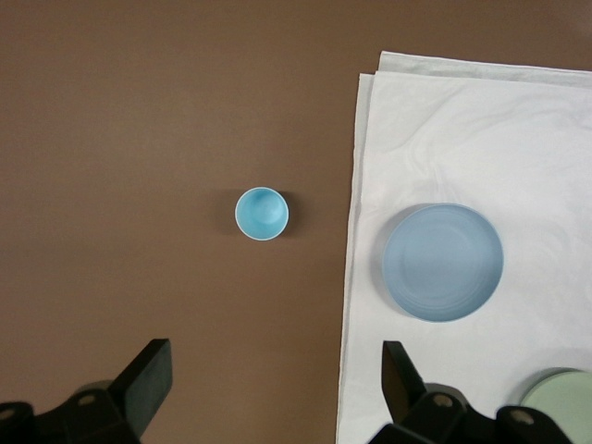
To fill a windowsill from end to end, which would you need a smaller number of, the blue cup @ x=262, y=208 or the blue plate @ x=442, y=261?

the blue plate

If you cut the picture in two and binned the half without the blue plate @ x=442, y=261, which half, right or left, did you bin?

left

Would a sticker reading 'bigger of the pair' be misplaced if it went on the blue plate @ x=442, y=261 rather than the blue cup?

no

